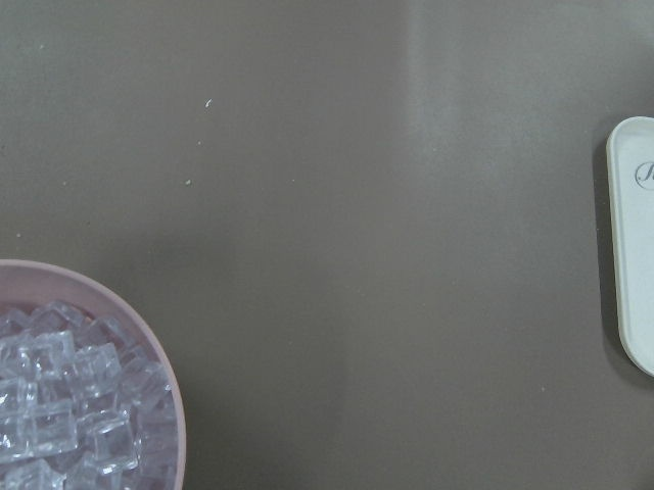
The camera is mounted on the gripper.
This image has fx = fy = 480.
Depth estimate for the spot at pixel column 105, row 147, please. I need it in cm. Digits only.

37.3

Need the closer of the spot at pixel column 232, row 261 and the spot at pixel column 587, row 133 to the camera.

spot at pixel column 232, row 261

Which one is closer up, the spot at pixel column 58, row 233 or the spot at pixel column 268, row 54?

spot at pixel column 58, row 233

